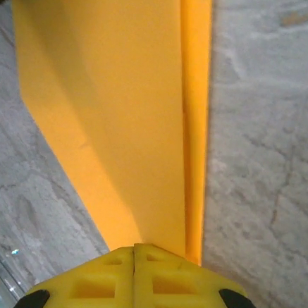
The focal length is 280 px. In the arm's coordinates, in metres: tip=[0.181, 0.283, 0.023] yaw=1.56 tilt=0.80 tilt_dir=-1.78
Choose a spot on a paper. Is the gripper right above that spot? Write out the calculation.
Paper: pixel (110, 106)
Where the gripper would land: (152, 247)
Error right in the picture ~ -0.013 m
Error up in the picture ~ 0.050 m
Picture right, in the arm's axes = (cos(yaw), sin(yaw)) = (cos(1.56), sin(1.56)) = (0.011, 1.000)
Picture up, in the arm's axes = (-sin(yaw), cos(yaw)) = (-1.000, 0.011)
Move = error right * picture right + error up * picture up = -0.013 * (0.011, 1.000) + 0.050 * (-1.000, 0.011) = (-0.050, -0.012) m
Goal = tip + move = (0.181, 0.283) + (-0.050, -0.012) = (0.131, 0.271) m
Length of the move = sqrt((-0.050)**2 + (-0.012)**2) = 0.051 m
Lined up (within 0.02 m)? 0.051 >= 0.02, so no
